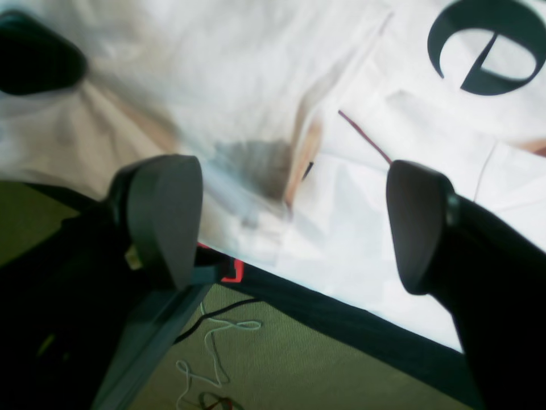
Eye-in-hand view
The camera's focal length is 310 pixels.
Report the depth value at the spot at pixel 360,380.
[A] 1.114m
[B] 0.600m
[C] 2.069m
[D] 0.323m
[A]
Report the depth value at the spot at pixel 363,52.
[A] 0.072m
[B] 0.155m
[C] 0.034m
[B]
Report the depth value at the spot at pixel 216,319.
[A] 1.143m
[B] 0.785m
[A]
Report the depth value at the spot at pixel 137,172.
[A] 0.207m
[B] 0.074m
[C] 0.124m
[B]
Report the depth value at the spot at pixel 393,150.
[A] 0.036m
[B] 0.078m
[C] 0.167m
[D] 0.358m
[C]
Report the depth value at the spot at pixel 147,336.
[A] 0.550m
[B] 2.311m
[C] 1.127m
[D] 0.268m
[D]
